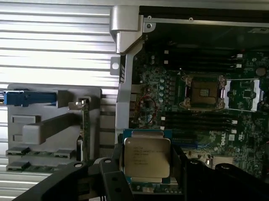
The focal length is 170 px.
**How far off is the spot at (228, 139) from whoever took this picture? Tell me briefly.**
Its depth is about 36.3 cm.

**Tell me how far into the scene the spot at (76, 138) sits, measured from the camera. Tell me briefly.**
The spot at (76, 138) sits about 37.8 cm away.

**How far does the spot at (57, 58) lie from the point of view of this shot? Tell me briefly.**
Estimated at 37.4 cm.

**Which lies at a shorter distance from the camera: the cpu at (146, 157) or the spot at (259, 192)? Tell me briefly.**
The spot at (259, 192) is closest.

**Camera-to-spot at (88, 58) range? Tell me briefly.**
37.1 cm, roughly.

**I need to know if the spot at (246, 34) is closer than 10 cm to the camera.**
No

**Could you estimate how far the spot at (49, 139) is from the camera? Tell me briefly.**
It's roughly 38.1 cm from the lens.

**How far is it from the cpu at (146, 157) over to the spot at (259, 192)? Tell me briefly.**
The distance is about 7.7 cm.

